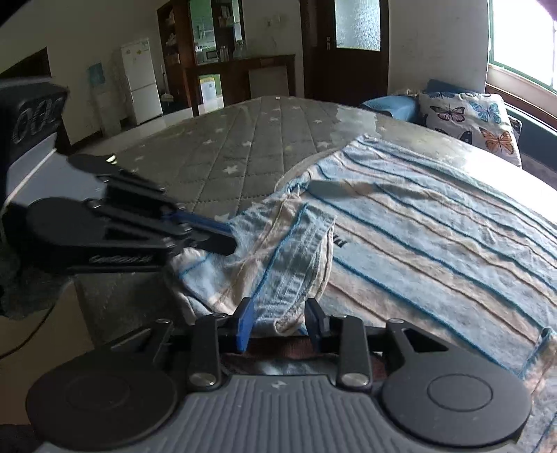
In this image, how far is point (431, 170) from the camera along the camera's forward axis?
33.3 centimetres

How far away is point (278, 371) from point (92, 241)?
0.13 meters

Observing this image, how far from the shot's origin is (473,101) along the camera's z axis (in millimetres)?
1032

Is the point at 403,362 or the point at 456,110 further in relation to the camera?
the point at 456,110

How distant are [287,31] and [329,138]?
2.35 meters

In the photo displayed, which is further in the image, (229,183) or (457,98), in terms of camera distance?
(457,98)

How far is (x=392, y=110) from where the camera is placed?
1096 mm

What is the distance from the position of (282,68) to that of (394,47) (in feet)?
3.84

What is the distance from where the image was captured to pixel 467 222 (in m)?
0.24

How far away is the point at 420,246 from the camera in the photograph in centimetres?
21.9

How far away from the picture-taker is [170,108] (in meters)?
3.74

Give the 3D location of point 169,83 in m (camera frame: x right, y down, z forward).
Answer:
(-1.947, -2.810, 3.707)

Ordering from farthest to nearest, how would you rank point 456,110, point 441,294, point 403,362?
point 456,110 > point 441,294 > point 403,362

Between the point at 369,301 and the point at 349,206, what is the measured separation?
4.93 inches

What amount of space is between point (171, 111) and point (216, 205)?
4.38 m

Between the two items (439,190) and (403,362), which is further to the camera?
(439,190)

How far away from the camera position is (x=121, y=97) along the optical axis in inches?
124.79

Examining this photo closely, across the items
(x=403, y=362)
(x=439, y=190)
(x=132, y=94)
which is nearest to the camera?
(x=403, y=362)

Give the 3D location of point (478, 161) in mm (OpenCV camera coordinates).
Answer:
(383, -154, 370)

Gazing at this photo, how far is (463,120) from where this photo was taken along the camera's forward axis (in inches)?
41.31

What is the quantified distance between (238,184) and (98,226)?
23.2 cm

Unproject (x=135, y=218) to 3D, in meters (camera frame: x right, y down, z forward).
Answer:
(-0.081, -0.013, 0.130)

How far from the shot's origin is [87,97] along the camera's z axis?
2.83 meters
